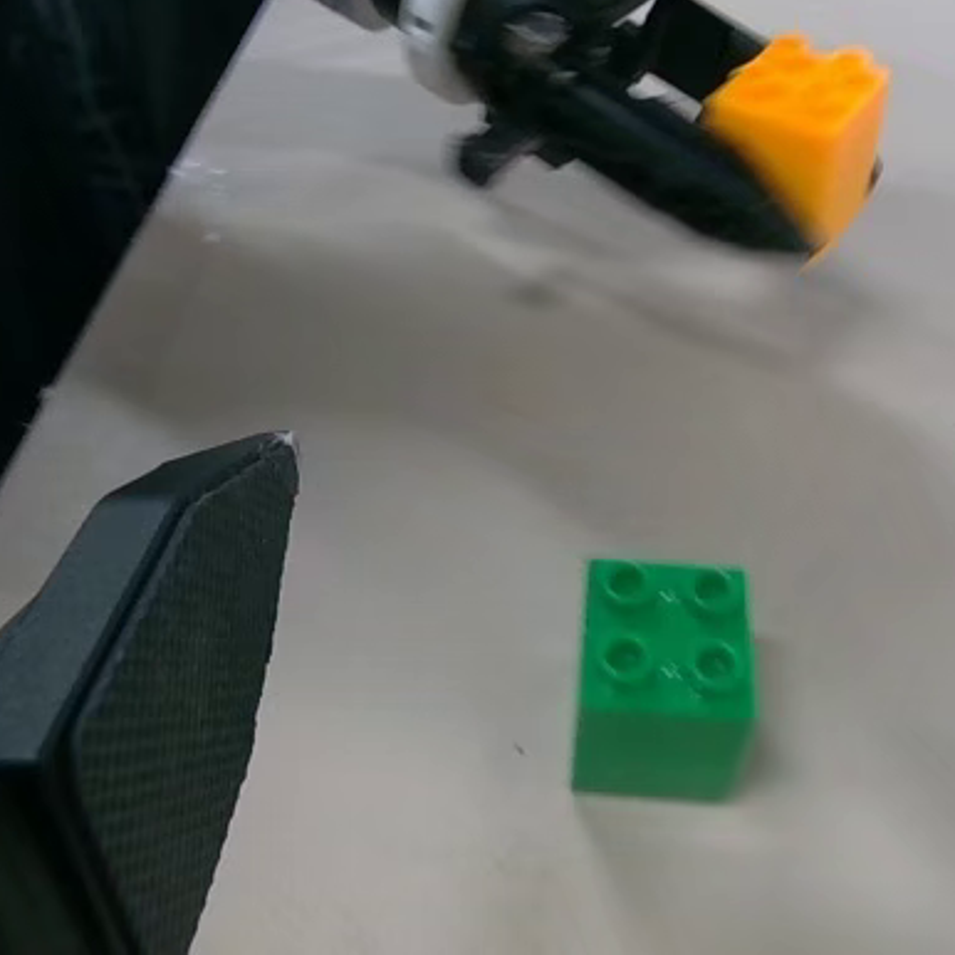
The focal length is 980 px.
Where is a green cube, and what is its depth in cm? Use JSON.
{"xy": [669, 676], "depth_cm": 17.2}
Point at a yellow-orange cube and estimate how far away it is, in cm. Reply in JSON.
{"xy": [802, 127], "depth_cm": 23.1}
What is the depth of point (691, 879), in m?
0.182
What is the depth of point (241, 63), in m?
0.411
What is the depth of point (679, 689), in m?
0.170
